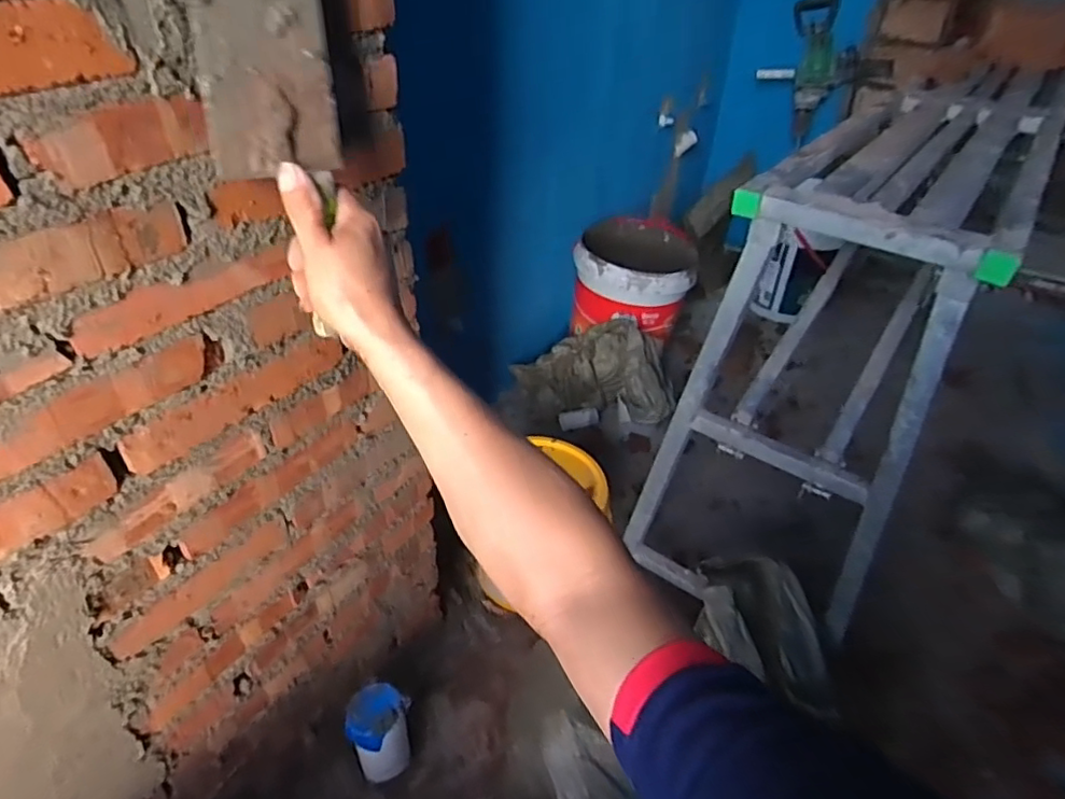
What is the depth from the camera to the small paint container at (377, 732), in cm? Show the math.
Edges: (376, 682), (378, 783)
True size across the view ≈ 14.7 cm
Apparent size = √((378 - 376)² + (783 - 682)²) = 101 px
Focal length ≈ 630 px
Depth = focal length × true size / apparent size = 630 × 14.7 / 101 = 91.7 cm
